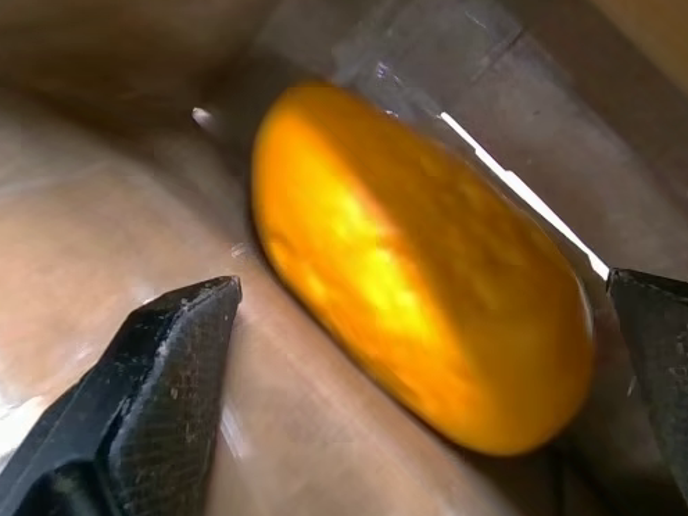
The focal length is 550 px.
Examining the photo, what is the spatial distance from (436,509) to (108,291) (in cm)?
7.2

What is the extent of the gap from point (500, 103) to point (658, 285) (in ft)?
0.253

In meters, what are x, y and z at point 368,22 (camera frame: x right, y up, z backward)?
(0.007, 0.068, -0.156)

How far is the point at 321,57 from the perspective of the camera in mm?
164

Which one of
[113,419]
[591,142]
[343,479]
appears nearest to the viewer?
[113,419]

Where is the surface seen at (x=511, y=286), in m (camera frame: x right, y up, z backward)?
(0.032, -0.005, -0.103)

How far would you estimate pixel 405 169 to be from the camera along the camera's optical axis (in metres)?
0.112

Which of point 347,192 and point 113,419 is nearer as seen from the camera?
point 113,419

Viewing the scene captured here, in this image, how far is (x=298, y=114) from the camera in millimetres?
118

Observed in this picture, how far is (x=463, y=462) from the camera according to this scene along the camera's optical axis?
0.118 metres

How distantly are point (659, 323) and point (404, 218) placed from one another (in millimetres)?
47

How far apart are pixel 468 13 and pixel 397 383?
10.0 centimetres

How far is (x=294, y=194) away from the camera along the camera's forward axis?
0.376ft

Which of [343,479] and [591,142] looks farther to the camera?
[591,142]

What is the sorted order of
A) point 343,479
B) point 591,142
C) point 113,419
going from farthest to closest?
point 591,142 > point 343,479 > point 113,419

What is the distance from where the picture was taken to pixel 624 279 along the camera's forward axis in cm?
9.4

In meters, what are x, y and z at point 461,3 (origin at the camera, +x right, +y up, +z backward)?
(0.032, 0.069, -0.144)

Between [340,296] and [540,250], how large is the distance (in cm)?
4.2

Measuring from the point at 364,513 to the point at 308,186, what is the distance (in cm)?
6.2

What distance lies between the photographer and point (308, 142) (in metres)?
0.114

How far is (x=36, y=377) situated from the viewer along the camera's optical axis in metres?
0.083

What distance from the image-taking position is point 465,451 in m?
0.121
